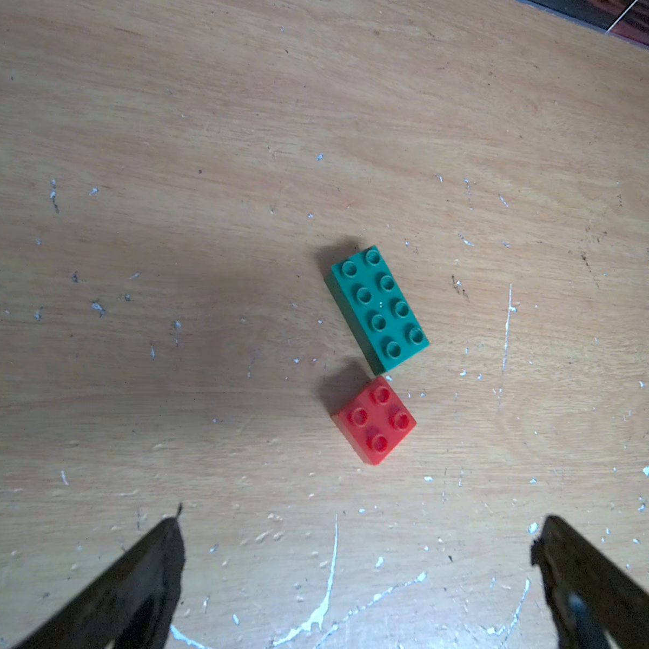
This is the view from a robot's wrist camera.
Prompt: Where do I need to move, side to side and up and down, to be pointing at the teal brick at column 379, row 308?
Response: Right: 1.7cm, up: 0.3cm.

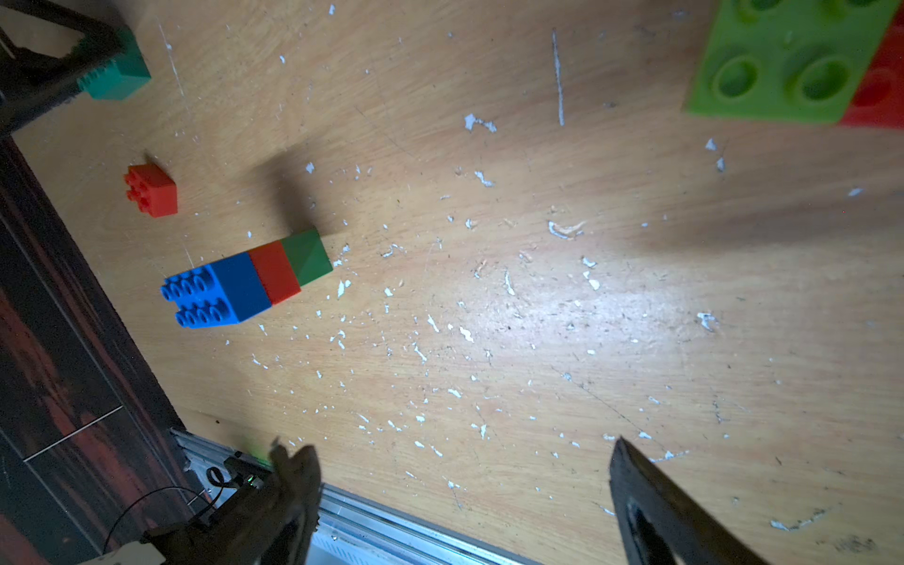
Prompt: Where do I need to move, side to side and up and down, to be pointing at the part-built carrot at column 791, row 66?
Response: Right: 7.7cm, up: 9.7cm.

